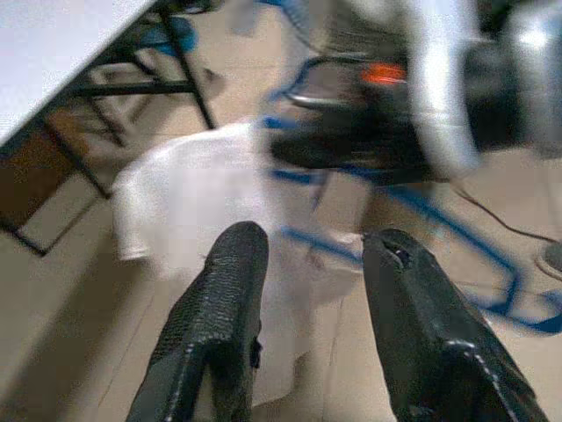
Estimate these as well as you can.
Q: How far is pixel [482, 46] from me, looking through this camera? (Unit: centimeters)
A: Estimated at 14.1 centimeters.
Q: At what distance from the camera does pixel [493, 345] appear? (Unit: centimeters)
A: Approximately 6.0 centimeters.
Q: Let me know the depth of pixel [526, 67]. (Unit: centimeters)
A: Estimated at 13.3 centimeters.
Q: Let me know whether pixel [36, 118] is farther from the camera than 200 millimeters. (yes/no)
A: yes
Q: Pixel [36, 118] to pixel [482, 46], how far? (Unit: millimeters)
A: Looks like 515 millimeters.
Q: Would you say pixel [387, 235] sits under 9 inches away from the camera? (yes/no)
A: yes
